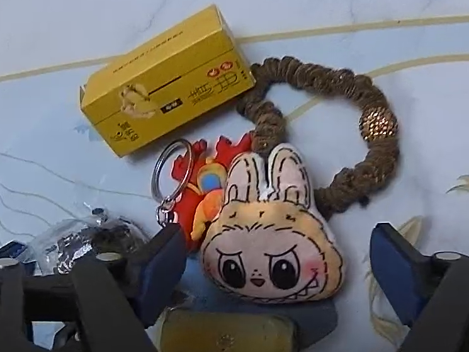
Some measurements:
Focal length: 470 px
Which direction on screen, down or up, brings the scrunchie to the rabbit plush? down
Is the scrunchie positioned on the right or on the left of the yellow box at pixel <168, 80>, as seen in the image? right
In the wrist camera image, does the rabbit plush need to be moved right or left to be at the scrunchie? right
